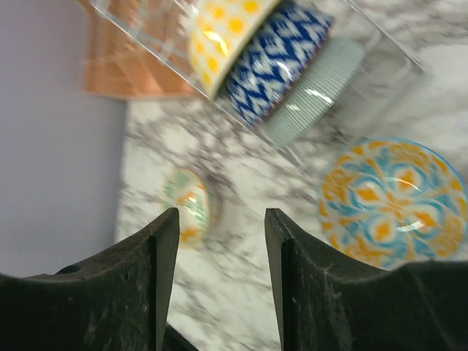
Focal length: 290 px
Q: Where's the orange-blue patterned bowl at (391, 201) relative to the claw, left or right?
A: right
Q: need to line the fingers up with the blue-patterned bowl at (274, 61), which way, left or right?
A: right
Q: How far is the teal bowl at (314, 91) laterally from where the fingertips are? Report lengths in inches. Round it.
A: 3 in to the right
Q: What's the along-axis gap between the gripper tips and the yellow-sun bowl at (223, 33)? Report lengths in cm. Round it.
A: 12 cm
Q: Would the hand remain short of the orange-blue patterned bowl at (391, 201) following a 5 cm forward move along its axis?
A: yes
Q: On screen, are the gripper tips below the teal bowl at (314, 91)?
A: yes
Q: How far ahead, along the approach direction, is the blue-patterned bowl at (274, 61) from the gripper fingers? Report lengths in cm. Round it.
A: 11 cm
